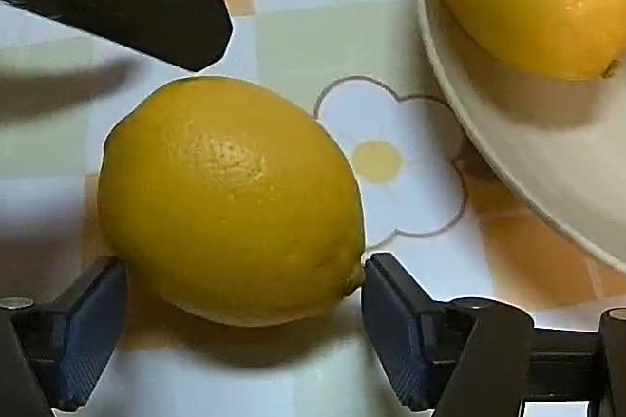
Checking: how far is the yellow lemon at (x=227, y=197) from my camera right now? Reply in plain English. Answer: That's 13.1 cm.
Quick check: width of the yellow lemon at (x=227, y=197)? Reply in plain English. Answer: Probably around 5.4 cm.
